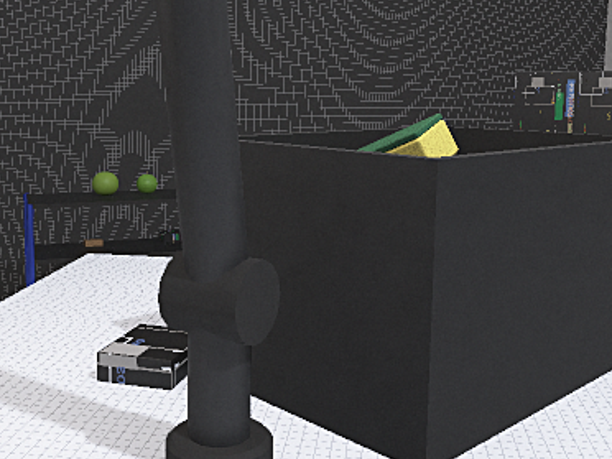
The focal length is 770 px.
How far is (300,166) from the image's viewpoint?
23.54 inches

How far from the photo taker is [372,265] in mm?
558

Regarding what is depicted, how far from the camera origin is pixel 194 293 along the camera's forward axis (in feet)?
1.581

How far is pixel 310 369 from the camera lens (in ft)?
2.026

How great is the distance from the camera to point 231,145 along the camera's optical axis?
0.460 metres

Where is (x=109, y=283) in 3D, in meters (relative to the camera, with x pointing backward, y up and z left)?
(-1.028, -0.073, 0.265)

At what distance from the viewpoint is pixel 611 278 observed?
72.9cm

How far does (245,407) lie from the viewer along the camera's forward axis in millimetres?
509

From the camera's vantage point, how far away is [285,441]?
0.591 m

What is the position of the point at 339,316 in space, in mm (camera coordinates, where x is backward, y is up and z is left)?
(-587, -66, -25)

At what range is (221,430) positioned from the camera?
50.0 centimetres

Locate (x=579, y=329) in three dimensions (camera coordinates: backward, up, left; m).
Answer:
(-0.696, -0.088, -0.241)
